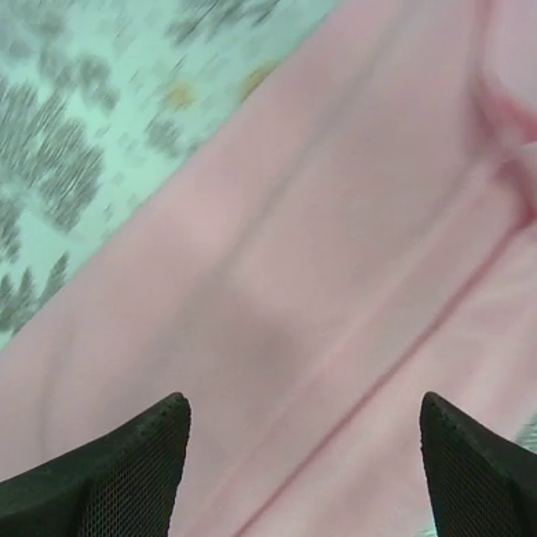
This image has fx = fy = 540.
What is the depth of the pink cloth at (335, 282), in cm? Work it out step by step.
Real span ≈ 20.3 cm
Opposite edges: (201, 152), (471, 413)
Span in pixels = √((471 - 201)² + (413 - 152)²) = 376 px
Distance = focal length · real span / span in pixels = 540 · 20.3 / 376 = 29.2 cm
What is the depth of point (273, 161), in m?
0.285
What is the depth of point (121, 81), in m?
0.279
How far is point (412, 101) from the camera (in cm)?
28.7
